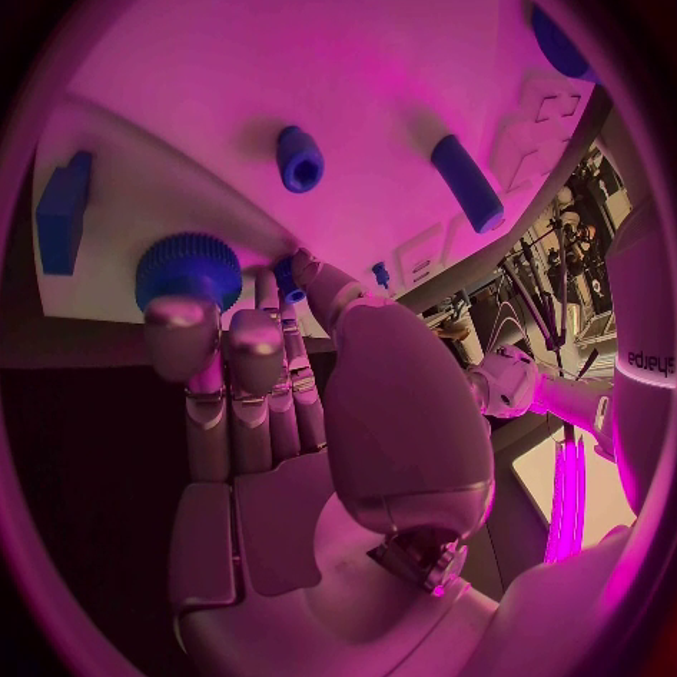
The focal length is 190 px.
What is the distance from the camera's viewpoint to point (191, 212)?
0.193 feet

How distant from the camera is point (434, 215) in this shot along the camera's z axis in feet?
0.443

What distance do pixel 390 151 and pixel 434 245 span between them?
0.133 m

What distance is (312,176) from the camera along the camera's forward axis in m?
0.049

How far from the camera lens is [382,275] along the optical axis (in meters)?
0.181

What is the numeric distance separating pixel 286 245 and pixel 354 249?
0.054m

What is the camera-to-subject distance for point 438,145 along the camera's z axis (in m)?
0.065

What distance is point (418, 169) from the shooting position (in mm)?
81

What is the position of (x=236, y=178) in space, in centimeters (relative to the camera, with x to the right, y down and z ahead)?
(-3.5, -4.4, 5.2)

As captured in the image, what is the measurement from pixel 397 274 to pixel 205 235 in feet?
0.666

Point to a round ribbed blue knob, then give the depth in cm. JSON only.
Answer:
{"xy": [188, 266], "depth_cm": 7.0}

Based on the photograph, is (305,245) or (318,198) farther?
(305,245)

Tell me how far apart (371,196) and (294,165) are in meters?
0.063

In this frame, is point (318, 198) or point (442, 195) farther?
point (442, 195)

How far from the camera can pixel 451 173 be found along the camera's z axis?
65 mm

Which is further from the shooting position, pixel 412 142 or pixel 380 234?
pixel 380 234

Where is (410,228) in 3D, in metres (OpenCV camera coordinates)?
(0.059, -0.072, 0.141)

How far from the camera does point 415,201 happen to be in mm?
109
